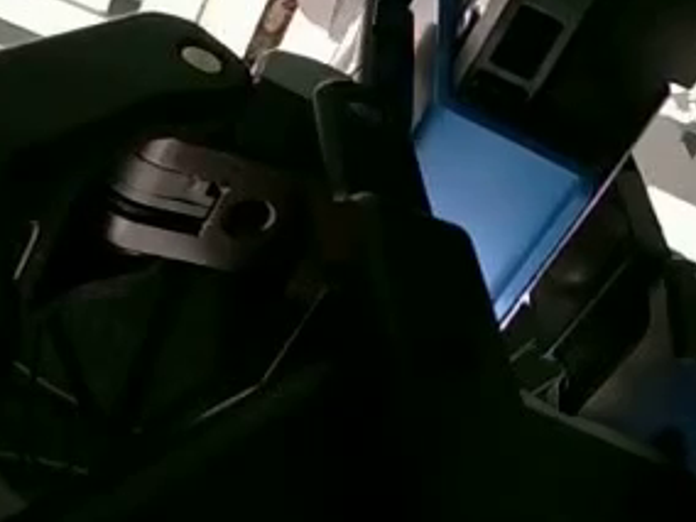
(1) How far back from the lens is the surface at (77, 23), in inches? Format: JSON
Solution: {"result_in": 10.8}
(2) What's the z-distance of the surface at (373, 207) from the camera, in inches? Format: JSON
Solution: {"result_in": 3.8}
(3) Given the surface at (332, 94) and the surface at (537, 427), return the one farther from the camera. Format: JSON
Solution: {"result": "surface at (332, 94)"}
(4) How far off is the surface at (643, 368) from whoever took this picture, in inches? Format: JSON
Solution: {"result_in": 4.5}
